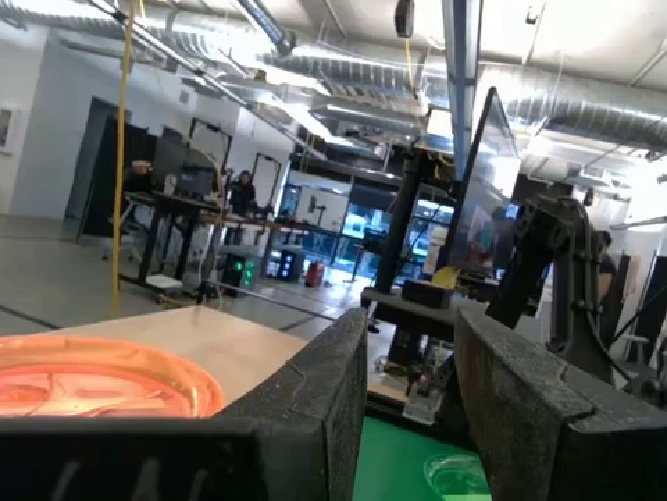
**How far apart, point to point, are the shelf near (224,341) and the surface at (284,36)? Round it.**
4.2 m

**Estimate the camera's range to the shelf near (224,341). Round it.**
0.5 m

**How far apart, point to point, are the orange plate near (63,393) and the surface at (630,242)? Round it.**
5.7 m

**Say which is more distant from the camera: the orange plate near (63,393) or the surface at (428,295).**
the surface at (428,295)

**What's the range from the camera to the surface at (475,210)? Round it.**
1.1 m

